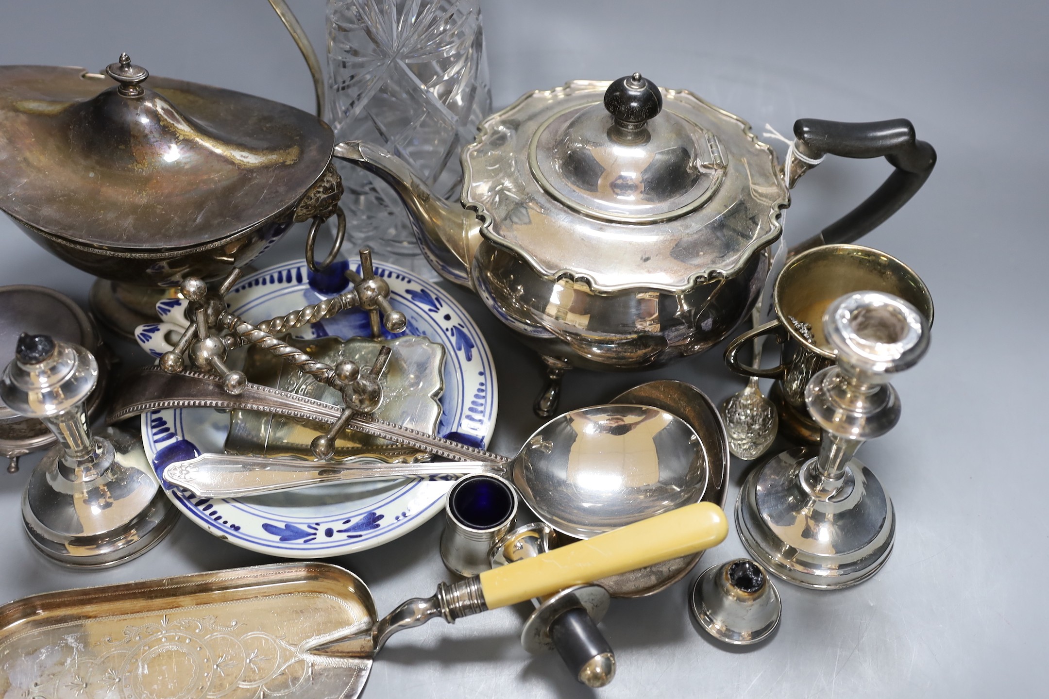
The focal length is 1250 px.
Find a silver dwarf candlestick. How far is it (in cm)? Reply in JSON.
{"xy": [833, 482], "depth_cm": 51.4}
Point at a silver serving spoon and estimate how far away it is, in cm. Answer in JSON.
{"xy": [545, 472], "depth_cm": 52.3}
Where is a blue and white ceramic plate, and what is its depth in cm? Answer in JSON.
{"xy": [342, 501], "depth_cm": 51.6}
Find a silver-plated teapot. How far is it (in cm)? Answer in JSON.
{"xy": [627, 216], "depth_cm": 48.8}
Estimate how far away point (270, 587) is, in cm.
50.8
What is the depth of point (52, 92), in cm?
54.7
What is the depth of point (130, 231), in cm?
50.7
